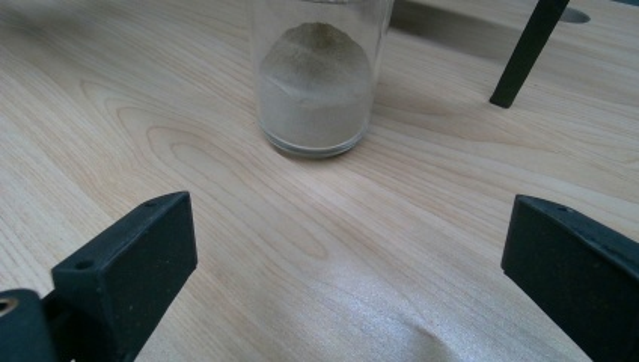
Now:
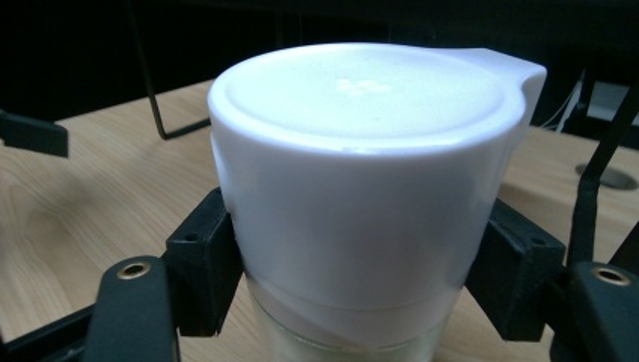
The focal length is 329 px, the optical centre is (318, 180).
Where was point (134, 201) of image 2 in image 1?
[124, 46]
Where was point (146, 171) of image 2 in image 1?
[129, 24]
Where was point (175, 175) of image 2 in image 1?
[159, 27]
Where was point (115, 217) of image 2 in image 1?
[108, 58]
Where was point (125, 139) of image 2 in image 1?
out of view
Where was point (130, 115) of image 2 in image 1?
out of view
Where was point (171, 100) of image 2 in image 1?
out of view
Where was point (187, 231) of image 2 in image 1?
on the gripper
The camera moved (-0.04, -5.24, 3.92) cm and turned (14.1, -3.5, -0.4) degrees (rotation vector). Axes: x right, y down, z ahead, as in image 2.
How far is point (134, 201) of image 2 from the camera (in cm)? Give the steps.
Same point in image 1: (124, 46)
Lens distortion: small
Without the rotation = (124, 46) rotated by (-14.1, 3.5, 0.4) degrees = (162, 135)
Parallax in y = 135 - 201 = -66 px
Pixels from centre = 135 - 180 = -45 px
Depth = (focal length * move down - pixels from centre * move ahead) / parallax = (329 * (-5.24) - (-45) * 3.92) / (-66) = (-1723.96 - (-176.4)) / (-66) = -1547.56 / (-66) = 23.4 cm
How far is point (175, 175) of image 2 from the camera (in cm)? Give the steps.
Same point in image 1: (159, 27)
Lens distortion: small
Without the rotation = (159, 27) rotated by (-14.1, 3.5, 0.4) degrees = (195, 119)
Parallax in y = 119 - 175 = -56 px
Pixels from centre = 119 - 180 = -61 px
Depth = (focal length * move down - pixels from centre * move ahead) / parallax = (329 * (-5.24) - (-61) * 3.92) / (-56) = (-1723.96 - (-239.12)) / (-56) = -1484.84 / (-56) = 26.5 cm
